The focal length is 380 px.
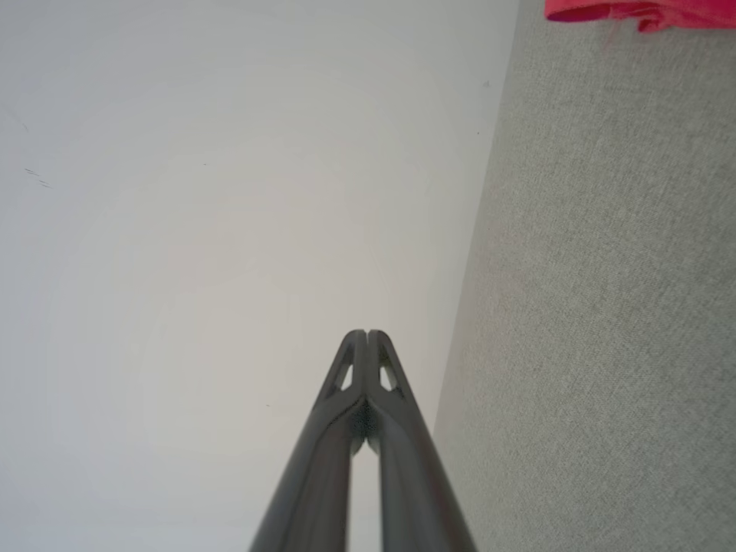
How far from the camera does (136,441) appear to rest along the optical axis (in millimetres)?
757

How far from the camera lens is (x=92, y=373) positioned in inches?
27.54

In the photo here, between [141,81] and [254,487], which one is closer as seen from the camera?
[141,81]

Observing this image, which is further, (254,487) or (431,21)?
(254,487)

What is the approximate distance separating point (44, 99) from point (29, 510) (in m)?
0.846

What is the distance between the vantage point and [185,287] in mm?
661

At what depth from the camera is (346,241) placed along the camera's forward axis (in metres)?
0.658

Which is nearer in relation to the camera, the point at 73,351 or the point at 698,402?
the point at 698,402

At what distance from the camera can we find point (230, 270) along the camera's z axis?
25.91 inches

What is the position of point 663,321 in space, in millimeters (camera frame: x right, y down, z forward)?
(116, 18, 145)

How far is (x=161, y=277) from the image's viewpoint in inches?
25.71

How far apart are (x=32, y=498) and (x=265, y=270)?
0.739m

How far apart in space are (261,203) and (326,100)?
187 mm

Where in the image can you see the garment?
(701, 14)

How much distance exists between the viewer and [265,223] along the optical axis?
25.12 inches

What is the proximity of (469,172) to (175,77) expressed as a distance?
0.460m

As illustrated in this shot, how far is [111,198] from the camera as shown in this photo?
60.7 centimetres

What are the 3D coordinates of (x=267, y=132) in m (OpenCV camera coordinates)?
(-0.152, -0.219, 0.589)
